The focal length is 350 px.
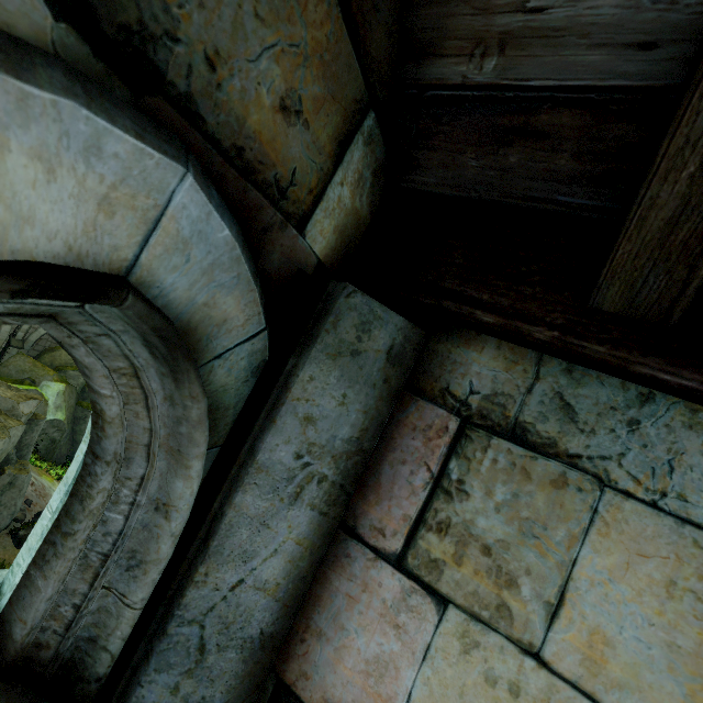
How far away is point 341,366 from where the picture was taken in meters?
0.94

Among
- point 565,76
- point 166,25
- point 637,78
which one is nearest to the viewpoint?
point 166,25

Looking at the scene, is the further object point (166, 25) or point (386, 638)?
point (386, 638)

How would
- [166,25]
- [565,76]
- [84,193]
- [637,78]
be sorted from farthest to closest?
[565,76], [637,78], [166,25], [84,193]

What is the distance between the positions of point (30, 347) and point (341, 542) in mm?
30636

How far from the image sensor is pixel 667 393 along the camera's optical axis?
870 millimetres

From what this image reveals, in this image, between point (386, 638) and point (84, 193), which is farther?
point (386, 638)

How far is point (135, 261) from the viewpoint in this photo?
0.59 metres

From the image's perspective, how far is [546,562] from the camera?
846 millimetres

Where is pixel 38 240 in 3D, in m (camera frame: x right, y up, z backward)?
(-0.42, 0.15, -0.48)

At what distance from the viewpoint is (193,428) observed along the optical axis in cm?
81

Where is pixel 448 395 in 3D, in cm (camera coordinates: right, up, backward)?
(29, -13, -105)

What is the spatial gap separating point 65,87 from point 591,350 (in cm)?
112

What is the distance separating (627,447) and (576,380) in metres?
0.19

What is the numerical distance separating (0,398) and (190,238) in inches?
750

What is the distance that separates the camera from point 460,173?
3.60 ft

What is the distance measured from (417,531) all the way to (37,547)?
40.7 inches

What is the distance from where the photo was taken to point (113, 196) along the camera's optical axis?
0.53m

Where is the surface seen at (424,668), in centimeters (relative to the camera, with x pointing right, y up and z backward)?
(18, -78, -86)

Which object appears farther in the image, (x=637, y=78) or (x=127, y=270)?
(x=637, y=78)

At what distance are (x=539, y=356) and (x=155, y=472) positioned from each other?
1.06 metres

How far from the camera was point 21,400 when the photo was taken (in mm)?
14578

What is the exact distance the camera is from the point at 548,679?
30.8 inches
